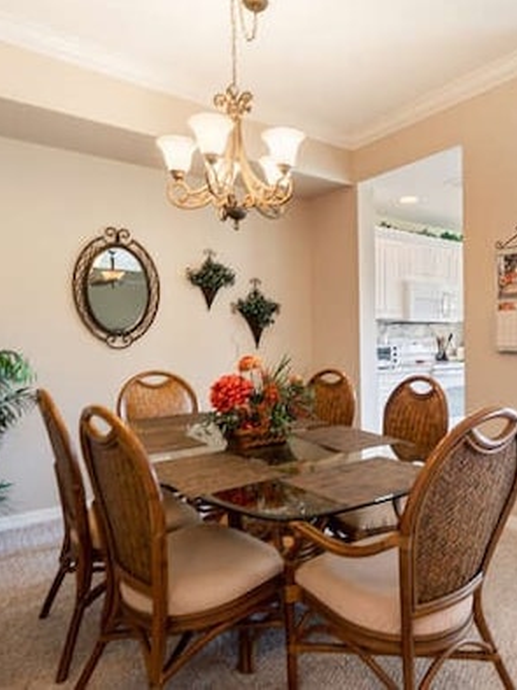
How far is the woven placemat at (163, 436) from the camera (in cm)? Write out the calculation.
Opposite edges: (128, 425), (207, 416)
True size: about 37.3 cm
Size in pixels = sqrt((207 - 128)^2 + (425 - 416)^2) = 80 px
Focal length: about 520 px
Distance = focal length * true size / size in pixels = 520 * 37.3 / 80 = 242.4 cm
